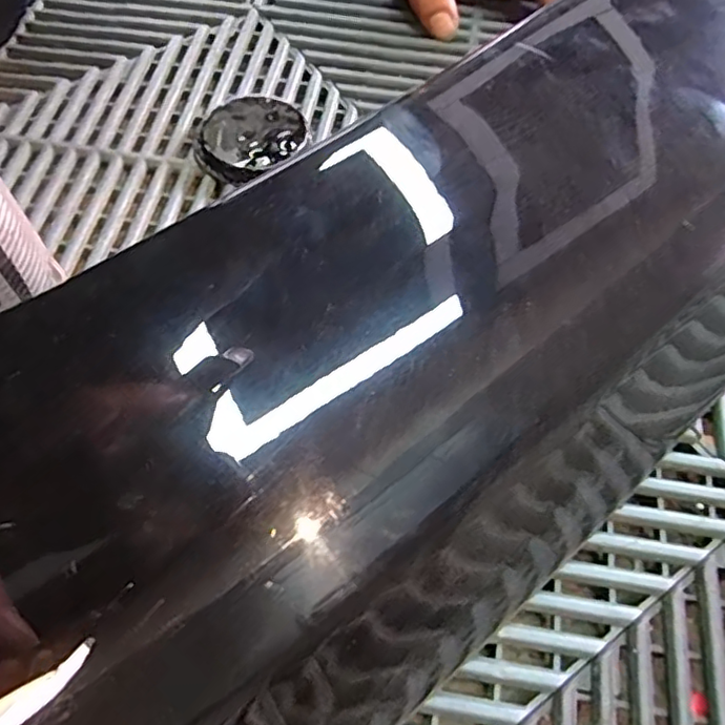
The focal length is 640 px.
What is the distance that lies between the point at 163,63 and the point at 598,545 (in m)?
0.356

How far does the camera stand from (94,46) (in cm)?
39.3

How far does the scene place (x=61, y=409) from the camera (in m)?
0.166

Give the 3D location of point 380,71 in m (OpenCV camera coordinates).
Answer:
(0.011, -0.173, 0.381)

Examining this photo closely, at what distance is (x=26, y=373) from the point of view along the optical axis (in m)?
0.165

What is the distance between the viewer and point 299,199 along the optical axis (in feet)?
0.632

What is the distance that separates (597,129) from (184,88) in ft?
0.843

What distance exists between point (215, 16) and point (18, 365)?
1.086 feet

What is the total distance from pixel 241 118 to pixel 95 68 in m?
0.106

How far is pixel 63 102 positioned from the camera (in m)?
0.367

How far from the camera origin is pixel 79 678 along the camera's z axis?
0.533ft

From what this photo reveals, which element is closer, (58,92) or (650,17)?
(650,17)

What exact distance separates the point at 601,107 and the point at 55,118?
29.8cm

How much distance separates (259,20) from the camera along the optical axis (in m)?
0.407

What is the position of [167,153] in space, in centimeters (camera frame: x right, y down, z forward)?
(-10.7, -11.4, 34.9)

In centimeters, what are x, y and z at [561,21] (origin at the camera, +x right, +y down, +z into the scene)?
(7.5, -12.8, 24.0)

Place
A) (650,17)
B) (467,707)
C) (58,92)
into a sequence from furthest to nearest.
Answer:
1. (58,92)
2. (650,17)
3. (467,707)

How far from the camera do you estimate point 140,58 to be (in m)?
0.383

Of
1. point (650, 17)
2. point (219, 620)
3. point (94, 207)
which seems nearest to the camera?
point (219, 620)

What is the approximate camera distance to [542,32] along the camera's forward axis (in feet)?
0.771

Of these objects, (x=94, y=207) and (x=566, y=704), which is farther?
(x=94, y=207)

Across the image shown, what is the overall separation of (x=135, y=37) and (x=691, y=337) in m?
0.361

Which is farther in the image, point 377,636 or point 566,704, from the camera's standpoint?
point 566,704
